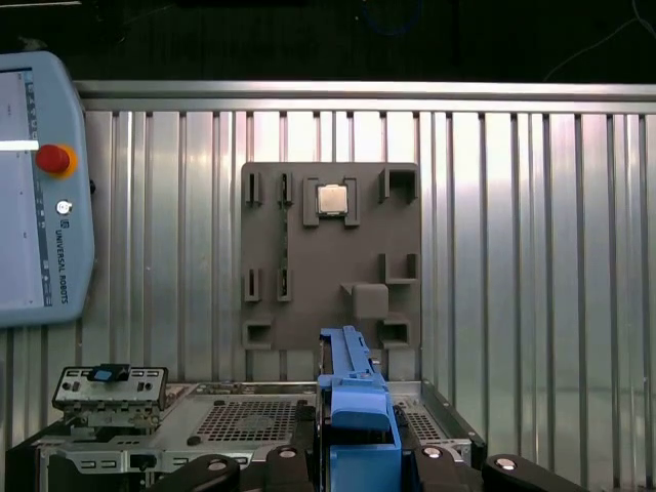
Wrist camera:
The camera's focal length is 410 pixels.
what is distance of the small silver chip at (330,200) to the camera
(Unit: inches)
18.0 in
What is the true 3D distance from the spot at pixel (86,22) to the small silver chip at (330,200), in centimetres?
131.3 cm
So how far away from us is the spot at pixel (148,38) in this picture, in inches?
50.7 in
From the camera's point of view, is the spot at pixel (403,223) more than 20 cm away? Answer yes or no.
yes
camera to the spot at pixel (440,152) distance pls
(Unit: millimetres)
483 mm
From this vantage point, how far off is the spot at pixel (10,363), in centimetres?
46.3 cm
